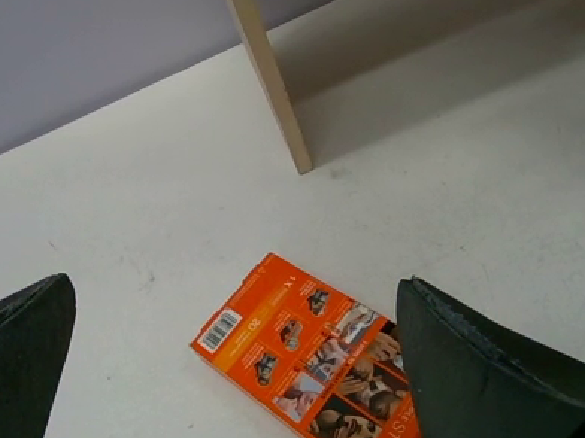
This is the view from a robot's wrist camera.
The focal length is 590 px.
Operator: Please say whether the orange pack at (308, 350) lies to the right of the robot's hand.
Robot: yes
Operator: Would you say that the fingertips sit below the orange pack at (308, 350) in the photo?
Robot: no
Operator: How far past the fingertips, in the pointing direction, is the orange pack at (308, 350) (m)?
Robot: 0.108 m
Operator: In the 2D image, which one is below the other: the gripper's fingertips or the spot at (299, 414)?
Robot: the spot at (299, 414)
